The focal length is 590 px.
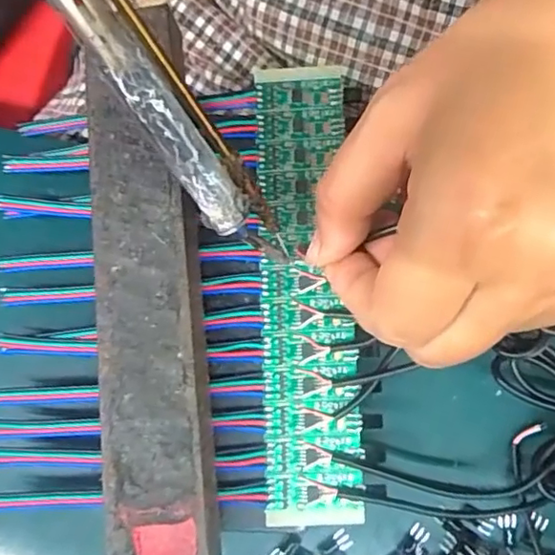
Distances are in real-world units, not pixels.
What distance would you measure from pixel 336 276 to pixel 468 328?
0.05 m

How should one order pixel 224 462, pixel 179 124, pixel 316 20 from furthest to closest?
1. pixel 316 20
2. pixel 224 462
3. pixel 179 124

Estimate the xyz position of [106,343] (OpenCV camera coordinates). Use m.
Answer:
(-0.055, 0.021, 0.192)

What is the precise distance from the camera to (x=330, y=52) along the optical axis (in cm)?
28.4

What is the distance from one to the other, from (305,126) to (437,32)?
0.291 ft

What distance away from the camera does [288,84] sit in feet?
0.75

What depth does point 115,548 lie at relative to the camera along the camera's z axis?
7.01 inches

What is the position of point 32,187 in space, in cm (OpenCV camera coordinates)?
(-9.6, -3.5, 23.8)

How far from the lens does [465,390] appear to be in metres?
0.22

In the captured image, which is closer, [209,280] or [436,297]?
[436,297]

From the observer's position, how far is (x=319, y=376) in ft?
0.67

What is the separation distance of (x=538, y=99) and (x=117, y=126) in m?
0.14

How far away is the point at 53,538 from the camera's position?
21.2 centimetres

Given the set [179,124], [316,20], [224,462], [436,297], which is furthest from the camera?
[316,20]

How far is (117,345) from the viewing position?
0.19m

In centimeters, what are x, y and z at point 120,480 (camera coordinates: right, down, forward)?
(-4.8, 6.2, 18.1)

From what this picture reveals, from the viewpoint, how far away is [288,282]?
21.1 centimetres

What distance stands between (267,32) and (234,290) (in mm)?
146

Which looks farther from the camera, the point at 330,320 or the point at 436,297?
the point at 330,320

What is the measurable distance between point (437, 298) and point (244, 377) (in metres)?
0.08

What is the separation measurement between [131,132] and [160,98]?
4.1 cm

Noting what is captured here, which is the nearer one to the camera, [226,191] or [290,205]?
[226,191]

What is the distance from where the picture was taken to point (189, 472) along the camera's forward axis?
0.588ft
